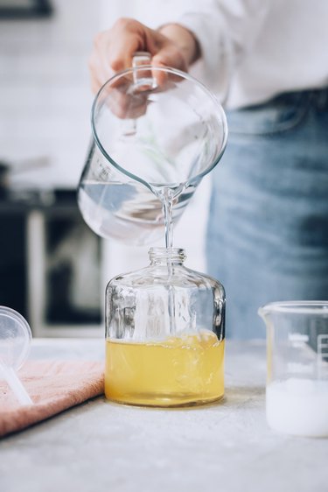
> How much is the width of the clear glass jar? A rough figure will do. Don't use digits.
Eighty-three millimetres
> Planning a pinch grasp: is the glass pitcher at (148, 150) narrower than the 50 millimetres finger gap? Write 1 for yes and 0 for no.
0
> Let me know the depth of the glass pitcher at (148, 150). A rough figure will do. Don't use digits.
Eight hundred eighty-six millimetres
